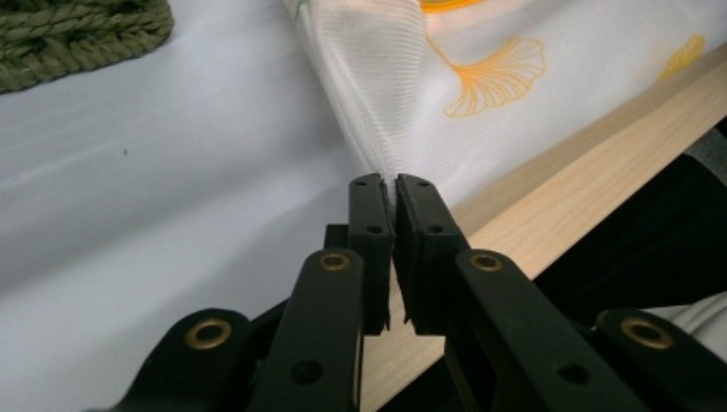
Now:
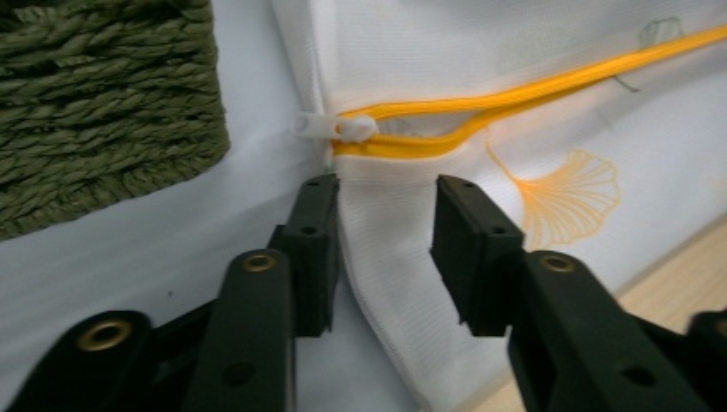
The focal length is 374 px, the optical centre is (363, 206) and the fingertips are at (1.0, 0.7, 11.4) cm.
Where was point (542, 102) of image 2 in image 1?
[475, 2]
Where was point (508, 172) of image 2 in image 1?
[443, 56]
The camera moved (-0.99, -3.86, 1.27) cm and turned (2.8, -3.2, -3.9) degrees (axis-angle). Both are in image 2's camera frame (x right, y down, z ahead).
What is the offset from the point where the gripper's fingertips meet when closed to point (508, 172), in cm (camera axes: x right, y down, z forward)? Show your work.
In image 1: (443, 56)
Lens distortion: small
Corrected for the turn = (443, 56) rotated by (-2.8, 3.2, 3.9) degrees = (473, 81)
Disparity in y = 81 - 172 = -91 px
Pixels from centre = 81 - 206 = -125 px
Depth = (focal length · move down - pixels from centre · move ahead) / disparity = (374 · (-3.86) - (-125) · 1.27) / (-91) = (-1443.64 - (-158.75)) / (-91) = -1284.89 / (-91) = 14.1 cm
Right of the camera = (x - centre x) · depth / focal length = (508 - 363) · 14.1 / 374 = 5.5 cm
Down from the camera = (y - centre y) · depth / focal length = (172 - 206) · 14.1 / 374 = -1.3 cm
From the fingertips = (right, down, depth) - fingertips = (5.5, -1.3, 14.1) - (1.0, 0.7, 11.4) = (4.5, -2.0, 2.7) cm
Between the fingers? no
